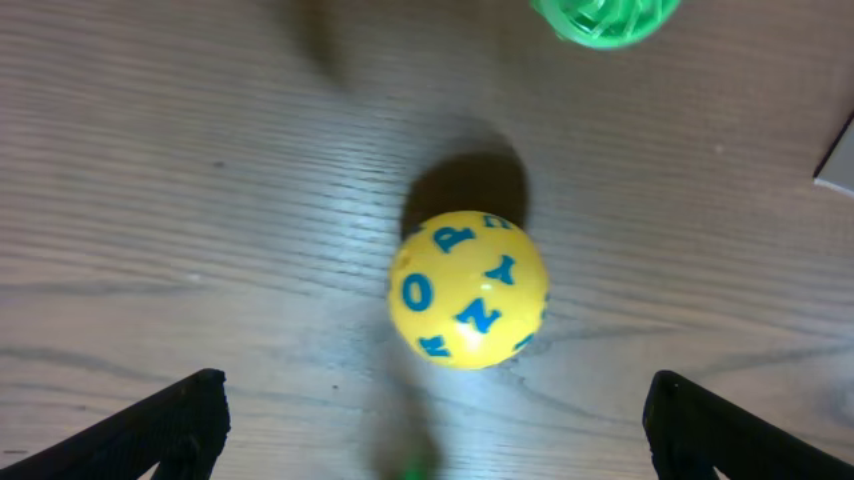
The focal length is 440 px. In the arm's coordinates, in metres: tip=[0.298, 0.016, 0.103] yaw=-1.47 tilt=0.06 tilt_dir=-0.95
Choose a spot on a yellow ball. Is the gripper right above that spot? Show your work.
Yellow ball: at (467, 275)
Where the gripper would land: (418, 251)
Offset right in the picture ≈ 0.017 m
Offset up in the picture ≈ -0.004 m
Picture right, in the arm's axes = (cos(yaw), sin(yaw)) = (cos(-1.47), sin(-1.47)) = (0.101, -0.995)
Picture up, in the arm's axes = (-sin(yaw), cos(yaw)) = (0.995, 0.101)
Move = offset right × picture right + offset up × picture up = 0.017 × (0.101, -0.995) + (-0.004) × (0.995, 0.101) = (-0.002, -0.017) m
New position = tip + move = (0.298, 0.016) + (-0.002, -0.017) = (0.296, -0.001) m
Length of the move = √((-0.002)² + (-0.017)²) = 0.017 m
Lined up (within 0.02 m)? 0.017 < 0.02, so yes
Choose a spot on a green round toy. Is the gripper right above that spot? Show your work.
Green round toy: at (606, 24)
Where the gripper would land: (418, 251)
Offset right in the picture ≈ 0.065 m
Offset up in the picture ≈ 0.077 m
Picture right, in the arm's axes = (cos(yaw), sin(yaw)) = (cos(-1.47), sin(-1.47)) = (0.101, -0.995)
Picture up, in the arm's axes = (-sin(yaw), cos(yaw)) = (0.995, 0.101)
Move = offset right × picture right + offset up × picture up = 0.065 × (0.101, -0.995) + 0.077 × (0.995, 0.101) = (0.083, -0.057) m
New position = tip + move = (0.298, 0.016) + (0.083, -0.057) = (0.381, -0.041) m
Length of the move = √(0.083² + (-0.057)²) = 0.101 m
Lined up (within 0.02 m)? 0.101 ≥ 0.02, so no
